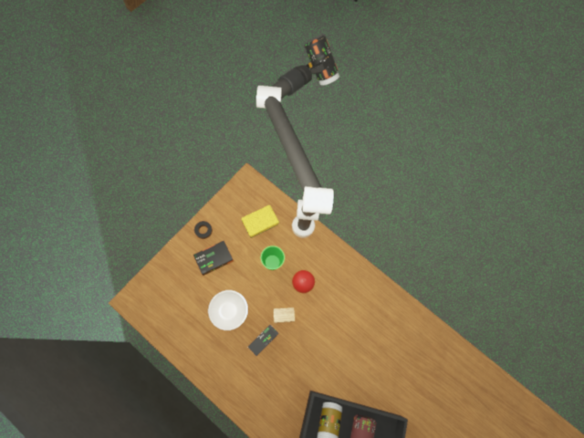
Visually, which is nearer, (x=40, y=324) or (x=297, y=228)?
(x=297, y=228)

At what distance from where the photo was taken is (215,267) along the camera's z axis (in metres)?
1.359

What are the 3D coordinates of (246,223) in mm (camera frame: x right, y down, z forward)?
(-160, 15, 1413)

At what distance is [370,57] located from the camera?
2.440 metres

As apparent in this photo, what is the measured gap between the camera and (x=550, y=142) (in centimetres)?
232.8

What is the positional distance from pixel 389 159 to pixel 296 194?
57.0cm

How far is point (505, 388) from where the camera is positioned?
1323mm

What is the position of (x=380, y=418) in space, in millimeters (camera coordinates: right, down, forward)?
(281, 636, 1270)

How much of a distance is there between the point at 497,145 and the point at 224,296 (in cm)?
184.2

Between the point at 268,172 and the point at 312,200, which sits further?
the point at 268,172

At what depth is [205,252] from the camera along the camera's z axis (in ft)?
4.496

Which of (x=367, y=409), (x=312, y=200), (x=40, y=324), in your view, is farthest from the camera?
(x=40, y=324)

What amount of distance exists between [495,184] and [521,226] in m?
0.264

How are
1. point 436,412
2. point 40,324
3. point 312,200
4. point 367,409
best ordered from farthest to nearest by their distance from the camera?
point 40,324 > point 436,412 > point 367,409 > point 312,200

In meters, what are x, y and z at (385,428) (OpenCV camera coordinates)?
(0.296, 0.664, 1.262)

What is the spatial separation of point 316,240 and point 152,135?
126.2 cm

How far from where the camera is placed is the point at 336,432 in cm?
117.5

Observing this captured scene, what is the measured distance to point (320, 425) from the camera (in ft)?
3.917

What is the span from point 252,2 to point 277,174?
3.926 feet

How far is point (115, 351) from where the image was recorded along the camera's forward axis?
5.167 feet

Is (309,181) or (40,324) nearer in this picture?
(309,181)

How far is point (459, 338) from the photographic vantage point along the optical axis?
1364 millimetres

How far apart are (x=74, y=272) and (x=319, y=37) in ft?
5.210
